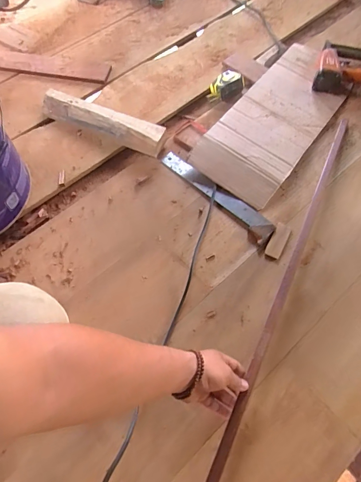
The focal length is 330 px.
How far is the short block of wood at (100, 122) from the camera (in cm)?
79.2
